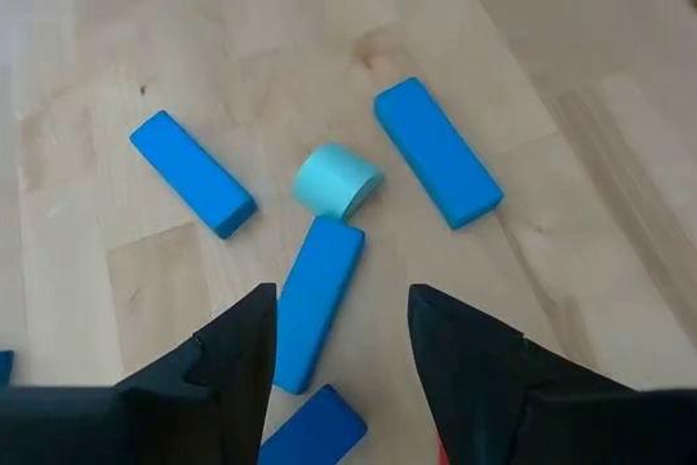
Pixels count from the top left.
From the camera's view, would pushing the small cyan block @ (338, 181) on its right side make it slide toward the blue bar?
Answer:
Yes.
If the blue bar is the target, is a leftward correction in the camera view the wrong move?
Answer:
No.
